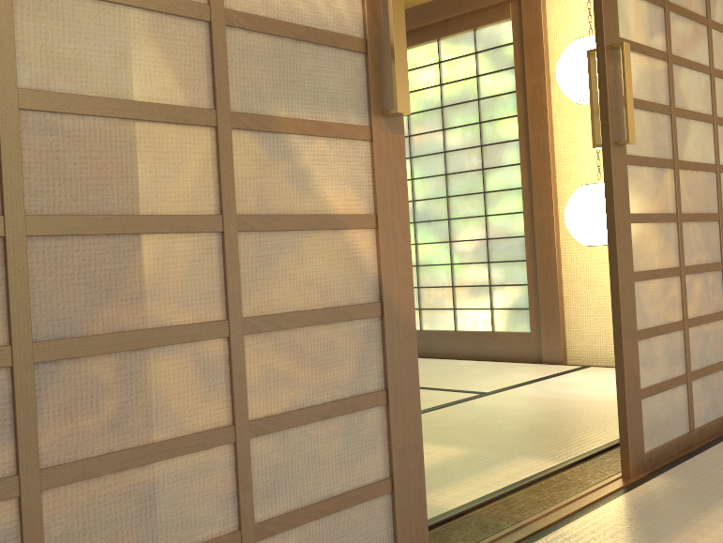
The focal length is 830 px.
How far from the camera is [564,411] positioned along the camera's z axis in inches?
138

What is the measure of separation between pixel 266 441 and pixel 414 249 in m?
4.34

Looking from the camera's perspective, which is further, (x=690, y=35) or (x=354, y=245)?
(x=690, y=35)

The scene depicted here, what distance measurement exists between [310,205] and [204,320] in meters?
0.32

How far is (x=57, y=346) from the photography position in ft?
3.96

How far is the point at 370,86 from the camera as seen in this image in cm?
170

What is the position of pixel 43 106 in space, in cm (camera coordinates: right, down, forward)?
(-46, -24, 120)

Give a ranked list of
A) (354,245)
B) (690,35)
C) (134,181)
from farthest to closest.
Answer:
1. (690,35)
2. (354,245)
3. (134,181)

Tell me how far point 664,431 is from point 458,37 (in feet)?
11.3

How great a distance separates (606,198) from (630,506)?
0.88 m

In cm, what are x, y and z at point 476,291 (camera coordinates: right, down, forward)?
(75, 13, 542)

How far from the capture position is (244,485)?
144 centimetres

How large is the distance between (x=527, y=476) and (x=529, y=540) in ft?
1.84

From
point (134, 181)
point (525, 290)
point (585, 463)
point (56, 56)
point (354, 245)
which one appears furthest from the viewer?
point (525, 290)

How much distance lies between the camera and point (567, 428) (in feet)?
10.4

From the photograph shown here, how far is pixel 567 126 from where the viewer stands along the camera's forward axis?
4.88m

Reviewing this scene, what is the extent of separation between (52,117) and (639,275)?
1.89 metres

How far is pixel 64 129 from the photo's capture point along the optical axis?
123cm

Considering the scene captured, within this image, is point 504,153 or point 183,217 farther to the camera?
point 504,153

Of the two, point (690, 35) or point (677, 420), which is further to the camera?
point (690, 35)

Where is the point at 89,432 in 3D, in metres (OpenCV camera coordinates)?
(-0.40, 0.24, 1.25)

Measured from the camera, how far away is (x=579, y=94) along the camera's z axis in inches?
158

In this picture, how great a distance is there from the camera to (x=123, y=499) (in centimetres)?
128
